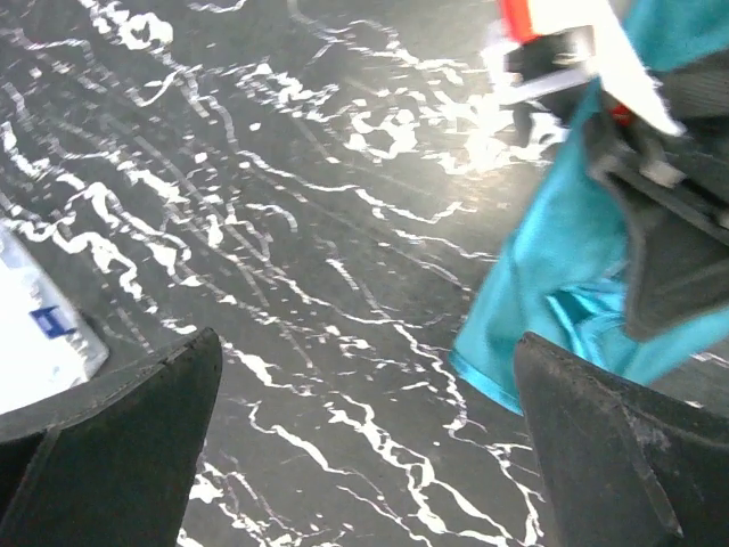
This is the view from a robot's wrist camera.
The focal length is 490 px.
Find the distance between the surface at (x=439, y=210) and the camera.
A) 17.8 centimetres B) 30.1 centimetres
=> B)
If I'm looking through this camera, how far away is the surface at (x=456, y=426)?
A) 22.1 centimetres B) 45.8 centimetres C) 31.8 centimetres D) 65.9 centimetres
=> C)
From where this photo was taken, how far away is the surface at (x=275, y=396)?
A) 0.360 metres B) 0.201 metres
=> A)
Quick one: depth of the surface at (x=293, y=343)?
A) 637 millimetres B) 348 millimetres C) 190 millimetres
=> B)
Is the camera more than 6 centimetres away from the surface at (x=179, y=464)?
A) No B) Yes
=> B)
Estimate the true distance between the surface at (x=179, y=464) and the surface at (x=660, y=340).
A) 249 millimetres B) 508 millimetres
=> A)
